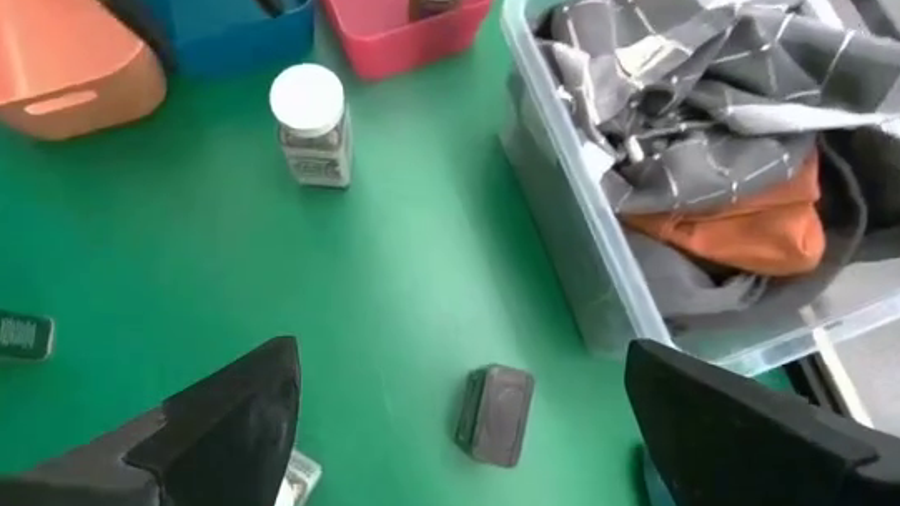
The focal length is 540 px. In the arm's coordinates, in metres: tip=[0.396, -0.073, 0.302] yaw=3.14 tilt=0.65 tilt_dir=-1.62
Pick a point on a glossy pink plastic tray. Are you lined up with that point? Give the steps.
Glossy pink plastic tray: at (401, 40)
Spot straight below the gripper: (416, 412)
Offset right in the image ≈ -0.013 m
Offset up in the image ≈ 0.277 m
Image right, in the arm's axes = (cos(yaw), sin(yaw)) = (cos(3.14), sin(3.14)) = (-1.000, 0.002)
Image up, in the arm's axes = (-sin(yaw), cos(yaw)) = (-0.002, -1.000)
Move = offset right * image right + offset up * image up = -0.013 * (-1.000, 0.002) + 0.277 * (-0.002, -1.000) = (0.012, -0.277) m
New position = tip + move = (0.396, -0.073) + (0.012, -0.277) = (0.408, -0.350) m
Length of the move = sqrt(0.012^2 + (-0.277)^2) = 0.277 m
Lined up (within 0.02 m)? 0.277 >= 0.02, so no
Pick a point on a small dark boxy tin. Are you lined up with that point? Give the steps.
Small dark boxy tin: at (498, 415)
Spot straight below the gripper: (416, 412)
Offset right in the image ≈ 0.046 m
Offset up in the image ≈ -0.005 m
Image right, in the arm's axes = (cos(yaw), sin(yaw)) = (cos(3.14), sin(3.14)) = (-1.000, 0.002)
Image up, in the arm's axes = (-sin(yaw), cos(yaw)) = (-0.002, -1.000)
Move = offset right * image right + offset up * image up = 0.046 * (-1.000, 0.002) + (-0.005) * (-0.002, -1.000) = (-0.046, 0.005) m
New position = tip + move = (0.396, -0.073) + (-0.046, 0.005) = (0.350, -0.068) m
Length of the move = sqrt((-0.046)^2 + 0.005^2) = 0.046 m
Lined up (within 0.02 m)? 0.046 >= 0.02, so no
